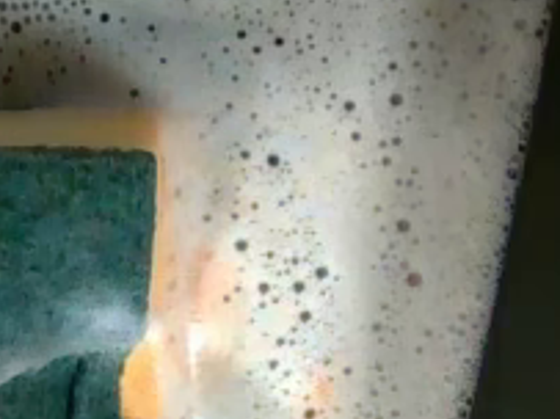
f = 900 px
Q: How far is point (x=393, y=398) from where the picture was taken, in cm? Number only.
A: 18.3
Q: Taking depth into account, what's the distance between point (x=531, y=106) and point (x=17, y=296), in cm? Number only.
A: 10.2
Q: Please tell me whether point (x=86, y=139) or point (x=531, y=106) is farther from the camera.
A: point (x=531, y=106)
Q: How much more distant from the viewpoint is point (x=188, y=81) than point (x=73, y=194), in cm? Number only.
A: 2.8
